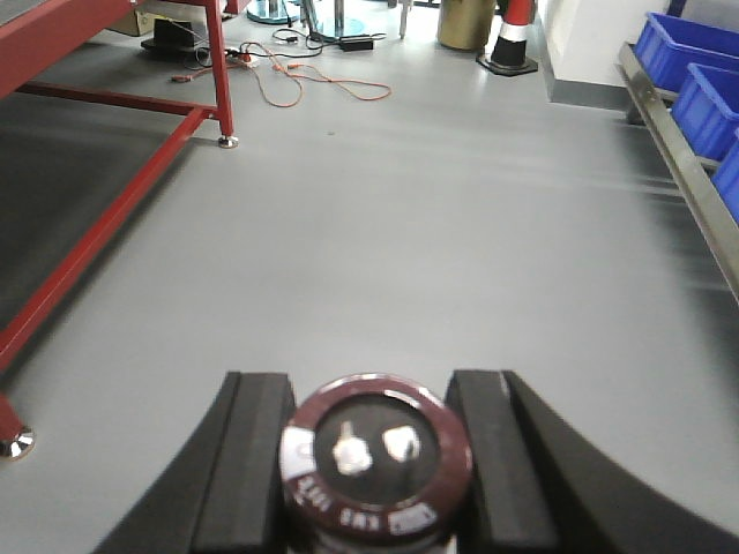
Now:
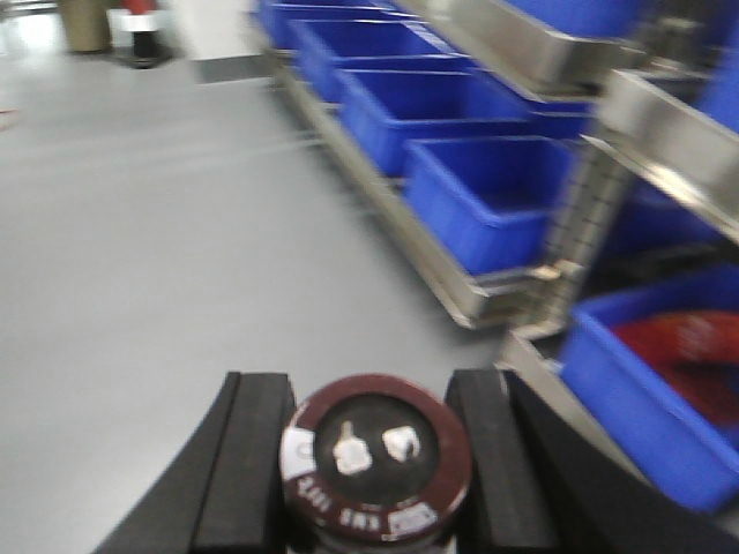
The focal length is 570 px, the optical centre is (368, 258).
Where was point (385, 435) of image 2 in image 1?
moved
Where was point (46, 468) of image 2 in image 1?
[121, 426]
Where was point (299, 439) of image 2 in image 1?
moved
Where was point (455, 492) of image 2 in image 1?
moved
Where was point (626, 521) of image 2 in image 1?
on the gripper
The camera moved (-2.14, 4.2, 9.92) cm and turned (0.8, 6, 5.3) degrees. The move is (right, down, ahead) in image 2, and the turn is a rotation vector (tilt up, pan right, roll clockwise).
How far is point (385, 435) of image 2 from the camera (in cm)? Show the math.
In image 1: it moved, so can't triangulate
Depth by eye: about 10.9 cm
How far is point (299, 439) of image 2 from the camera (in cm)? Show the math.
In image 1: it moved, so can't triangulate
Depth by eye: about 10.6 cm
